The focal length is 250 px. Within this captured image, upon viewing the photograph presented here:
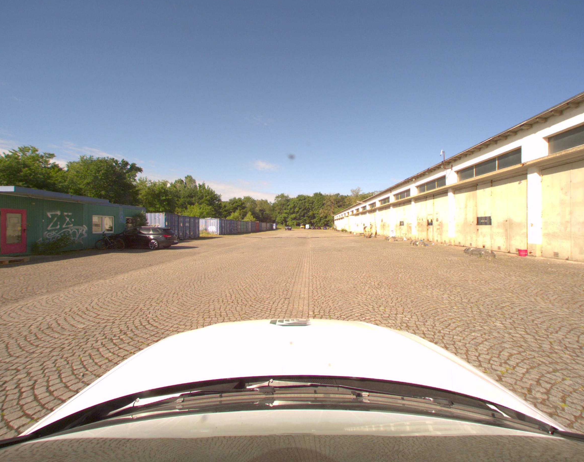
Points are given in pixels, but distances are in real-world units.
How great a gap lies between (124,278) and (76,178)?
1809 inches

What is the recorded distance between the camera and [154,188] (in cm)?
5461

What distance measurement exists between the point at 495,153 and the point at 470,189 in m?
2.66

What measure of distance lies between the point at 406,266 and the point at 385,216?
78.9 ft

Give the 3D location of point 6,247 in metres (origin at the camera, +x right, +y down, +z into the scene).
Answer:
(-12.76, 0.72, 10.68)

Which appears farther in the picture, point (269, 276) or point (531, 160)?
point (531, 160)

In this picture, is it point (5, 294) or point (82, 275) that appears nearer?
point (5, 294)

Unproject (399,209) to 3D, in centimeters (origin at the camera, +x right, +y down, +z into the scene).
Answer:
(1140, -231, 2645)

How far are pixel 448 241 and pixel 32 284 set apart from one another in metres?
20.5

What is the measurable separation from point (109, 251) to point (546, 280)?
60.3 ft

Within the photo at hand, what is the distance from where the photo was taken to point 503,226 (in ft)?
40.3

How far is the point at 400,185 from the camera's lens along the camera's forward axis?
25.4 metres

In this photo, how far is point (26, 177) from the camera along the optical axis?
2673 centimetres

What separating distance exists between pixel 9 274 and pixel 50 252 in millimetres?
5999

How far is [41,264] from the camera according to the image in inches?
355

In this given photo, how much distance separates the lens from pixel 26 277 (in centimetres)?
695

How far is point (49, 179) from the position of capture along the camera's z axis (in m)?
30.5

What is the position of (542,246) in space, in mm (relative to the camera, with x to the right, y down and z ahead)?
(10185, 612, 10228)

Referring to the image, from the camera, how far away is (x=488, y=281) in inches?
249

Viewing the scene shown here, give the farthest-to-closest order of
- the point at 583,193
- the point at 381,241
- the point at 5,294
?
the point at 381,241, the point at 583,193, the point at 5,294

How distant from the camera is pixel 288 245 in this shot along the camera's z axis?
1937 cm

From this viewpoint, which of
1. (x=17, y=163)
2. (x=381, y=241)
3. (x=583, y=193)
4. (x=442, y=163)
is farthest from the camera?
(x=17, y=163)

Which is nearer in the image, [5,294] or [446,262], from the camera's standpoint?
[5,294]
